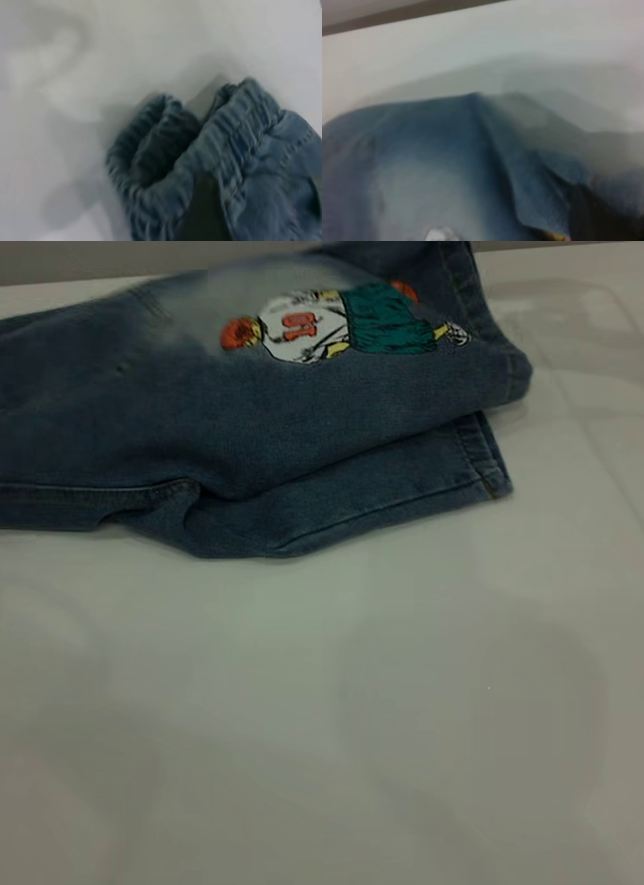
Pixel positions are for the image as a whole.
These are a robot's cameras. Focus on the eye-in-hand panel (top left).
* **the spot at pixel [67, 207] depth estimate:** 0.181 metres
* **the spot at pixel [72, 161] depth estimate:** 0.181 metres
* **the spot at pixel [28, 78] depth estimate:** 0.164 metres
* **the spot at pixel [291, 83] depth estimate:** 0.317 metres
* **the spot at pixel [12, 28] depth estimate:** 0.158 metres
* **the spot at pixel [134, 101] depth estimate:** 0.204 metres
